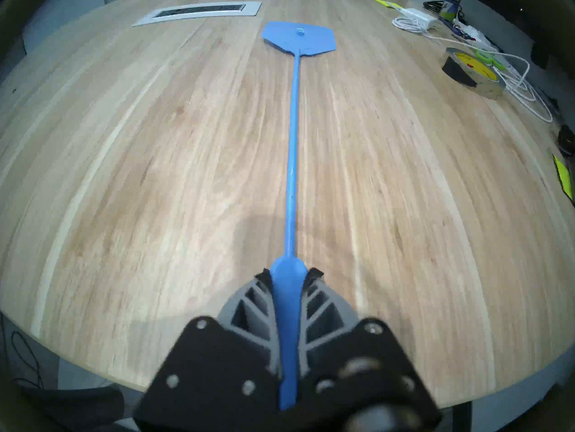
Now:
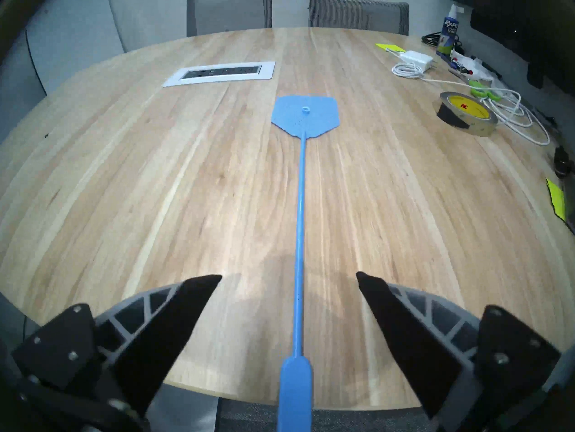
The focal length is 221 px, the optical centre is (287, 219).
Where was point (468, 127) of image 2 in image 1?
[476, 85]
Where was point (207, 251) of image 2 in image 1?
[149, 202]
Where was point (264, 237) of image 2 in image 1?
[227, 186]
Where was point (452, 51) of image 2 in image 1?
[455, 19]
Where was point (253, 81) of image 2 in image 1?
[234, 17]
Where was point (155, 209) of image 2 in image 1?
[94, 151]
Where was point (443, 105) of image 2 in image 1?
[450, 59]
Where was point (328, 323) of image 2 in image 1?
hidden
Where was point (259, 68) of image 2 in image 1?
[242, 6]
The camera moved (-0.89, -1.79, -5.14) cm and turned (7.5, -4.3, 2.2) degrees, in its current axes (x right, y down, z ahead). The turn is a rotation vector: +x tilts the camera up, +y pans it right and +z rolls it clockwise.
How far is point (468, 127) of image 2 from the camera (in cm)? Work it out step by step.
Same point in image 1: (476, 85)
Lens distortion: too large to triangulate
Estimated depth ≈ 31.0 cm
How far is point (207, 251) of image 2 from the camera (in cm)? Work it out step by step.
Same point in image 1: (149, 202)
Lens distortion: too large to triangulate
Estimated depth ≈ 20.1 cm
